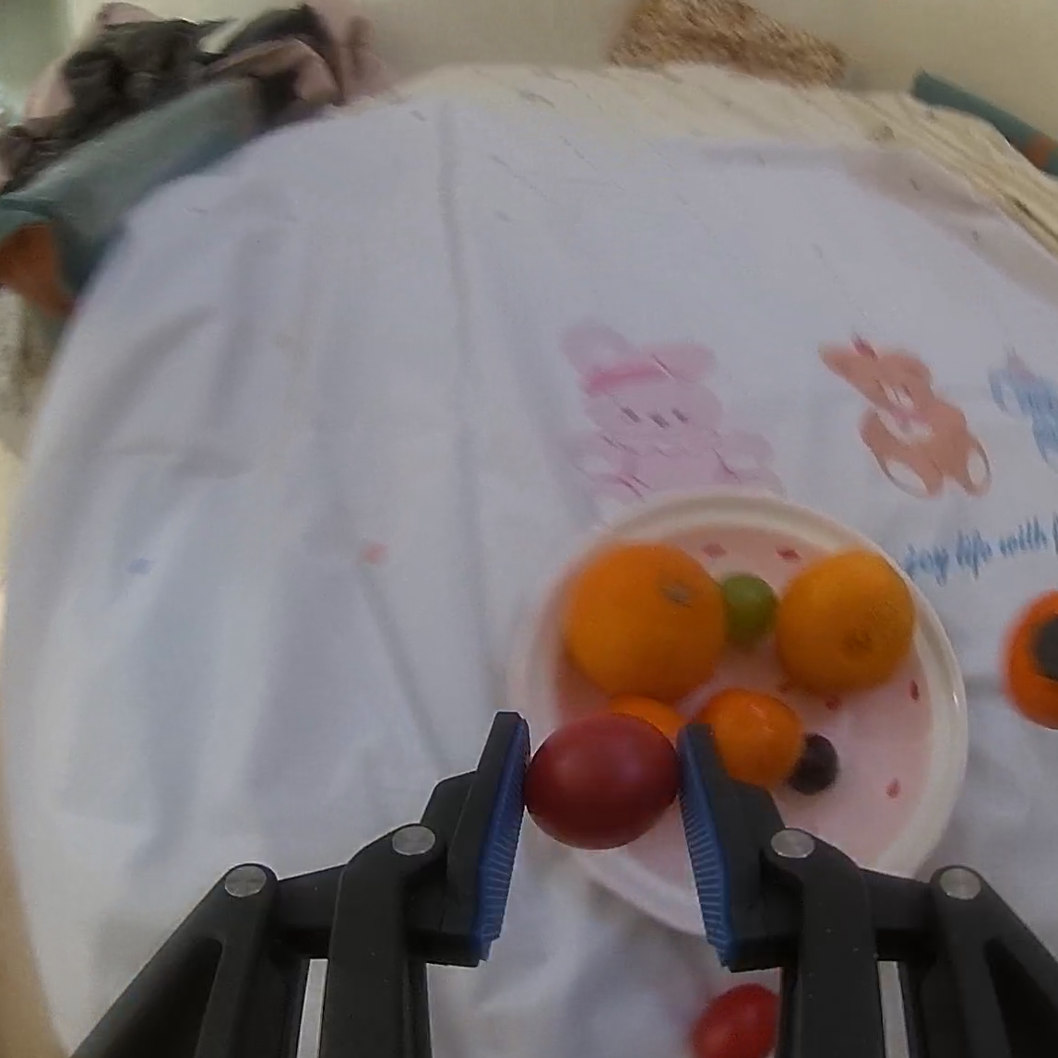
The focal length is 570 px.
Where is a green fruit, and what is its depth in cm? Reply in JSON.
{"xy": [747, 607], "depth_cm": 23.2}
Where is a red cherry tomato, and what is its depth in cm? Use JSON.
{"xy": [733, 1029], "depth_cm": 15.1}
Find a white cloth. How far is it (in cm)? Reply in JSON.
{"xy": [303, 517], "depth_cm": 24.3}
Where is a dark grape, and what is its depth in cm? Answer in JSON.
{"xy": [814, 764], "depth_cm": 20.8}
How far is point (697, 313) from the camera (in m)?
0.35
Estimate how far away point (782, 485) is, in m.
0.29
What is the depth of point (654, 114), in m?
0.60
